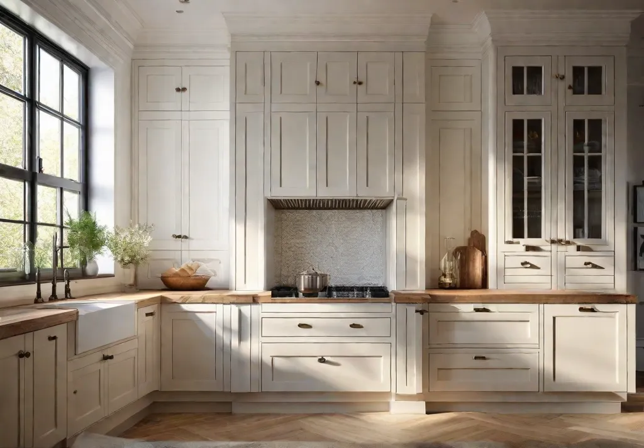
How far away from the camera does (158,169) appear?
4.44 metres

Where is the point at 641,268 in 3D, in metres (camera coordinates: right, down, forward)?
(2.73, 0.38, 4.69)

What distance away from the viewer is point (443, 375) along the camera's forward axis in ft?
12.6

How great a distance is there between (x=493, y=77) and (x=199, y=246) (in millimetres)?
2645

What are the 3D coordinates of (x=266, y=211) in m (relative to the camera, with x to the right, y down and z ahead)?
(-0.42, -0.09, 4.17)

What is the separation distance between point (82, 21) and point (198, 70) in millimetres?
1001

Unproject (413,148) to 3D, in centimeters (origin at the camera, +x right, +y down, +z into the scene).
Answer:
(69, -57, 415)

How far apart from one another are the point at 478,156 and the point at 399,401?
79.1 inches

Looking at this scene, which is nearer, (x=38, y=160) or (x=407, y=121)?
(x=38, y=160)

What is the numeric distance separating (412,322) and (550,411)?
1.20m

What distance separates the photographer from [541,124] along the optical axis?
4.18m

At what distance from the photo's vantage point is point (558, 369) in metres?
3.84

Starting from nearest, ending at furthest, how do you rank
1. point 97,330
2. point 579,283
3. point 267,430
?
point 97,330, point 267,430, point 579,283

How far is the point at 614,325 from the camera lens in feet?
12.6

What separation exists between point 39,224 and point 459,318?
286 cm

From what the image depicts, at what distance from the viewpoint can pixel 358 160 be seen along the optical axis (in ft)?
13.6

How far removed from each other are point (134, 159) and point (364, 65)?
6.46 feet

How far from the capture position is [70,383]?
2.75 metres

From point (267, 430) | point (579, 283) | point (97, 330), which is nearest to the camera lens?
point (97, 330)

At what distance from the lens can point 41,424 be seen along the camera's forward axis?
249 cm

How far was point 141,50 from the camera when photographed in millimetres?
4422

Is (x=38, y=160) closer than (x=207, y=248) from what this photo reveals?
Yes

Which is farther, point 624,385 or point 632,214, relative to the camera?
point 632,214
